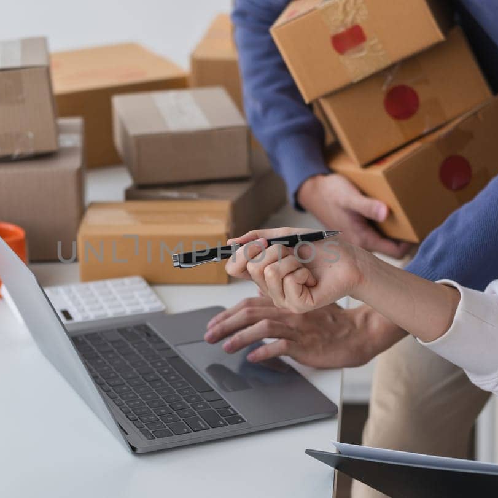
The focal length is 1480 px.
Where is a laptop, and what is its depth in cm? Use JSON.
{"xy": [155, 366], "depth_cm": 143.0}
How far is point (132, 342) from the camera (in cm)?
149.2
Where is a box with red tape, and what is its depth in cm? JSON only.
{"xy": [436, 169], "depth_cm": 167.2}
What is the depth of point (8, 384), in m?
1.417
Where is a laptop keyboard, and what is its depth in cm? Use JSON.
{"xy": [153, 382], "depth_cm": 139.6}
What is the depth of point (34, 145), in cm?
172.0
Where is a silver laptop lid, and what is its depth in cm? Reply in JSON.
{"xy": [37, 314], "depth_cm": 135.0}
